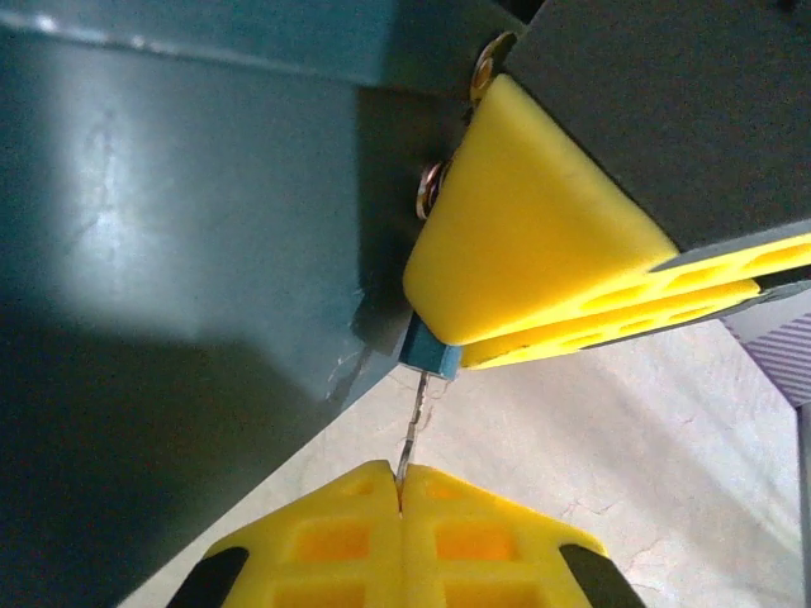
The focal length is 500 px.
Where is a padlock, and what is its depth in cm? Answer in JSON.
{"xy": [431, 356], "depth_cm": 8.6}
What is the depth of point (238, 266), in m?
0.062
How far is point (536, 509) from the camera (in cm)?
21.6
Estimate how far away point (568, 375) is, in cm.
29.0
